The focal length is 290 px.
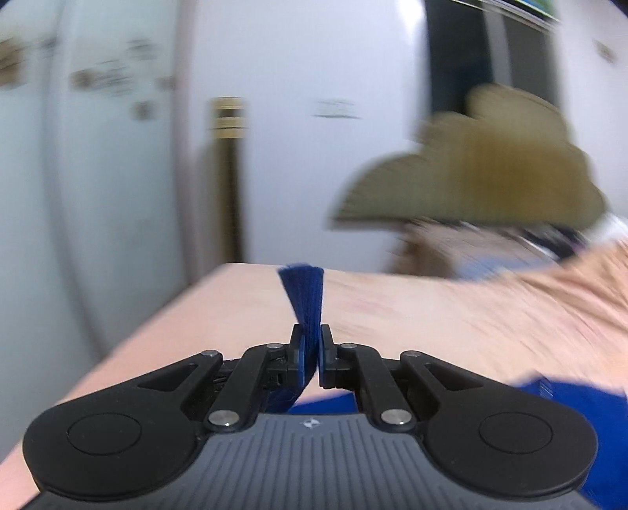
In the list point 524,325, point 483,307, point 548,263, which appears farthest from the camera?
point 548,263

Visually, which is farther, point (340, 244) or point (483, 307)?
point (340, 244)

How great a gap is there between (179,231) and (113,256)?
0.541 m

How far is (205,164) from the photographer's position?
105.5 cm

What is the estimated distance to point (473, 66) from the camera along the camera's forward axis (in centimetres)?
113.9

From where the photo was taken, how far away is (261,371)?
0.276 ft

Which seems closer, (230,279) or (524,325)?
(524,325)

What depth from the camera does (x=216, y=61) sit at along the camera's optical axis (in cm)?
111.7

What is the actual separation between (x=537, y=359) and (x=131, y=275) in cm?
120.2

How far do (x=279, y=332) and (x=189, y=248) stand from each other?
114.7cm

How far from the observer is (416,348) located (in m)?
0.397

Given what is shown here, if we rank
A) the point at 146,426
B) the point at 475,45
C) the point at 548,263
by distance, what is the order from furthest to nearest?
the point at 475,45 → the point at 548,263 → the point at 146,426

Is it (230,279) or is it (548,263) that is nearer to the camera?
(230,279)

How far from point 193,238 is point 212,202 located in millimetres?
398

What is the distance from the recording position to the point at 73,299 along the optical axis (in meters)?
0.643

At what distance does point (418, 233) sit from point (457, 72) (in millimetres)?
920

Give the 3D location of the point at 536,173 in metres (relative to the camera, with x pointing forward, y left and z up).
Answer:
(1.204, -1.234, 0.473)

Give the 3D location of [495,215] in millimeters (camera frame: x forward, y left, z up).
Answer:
(1296, -960, 227)

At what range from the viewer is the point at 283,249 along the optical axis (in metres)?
1.411

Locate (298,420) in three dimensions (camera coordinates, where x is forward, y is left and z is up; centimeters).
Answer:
(6.0, 0.3, -3.7)

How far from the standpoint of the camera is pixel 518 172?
1.211 meters

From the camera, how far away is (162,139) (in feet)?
3.757

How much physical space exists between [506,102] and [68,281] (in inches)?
77.10
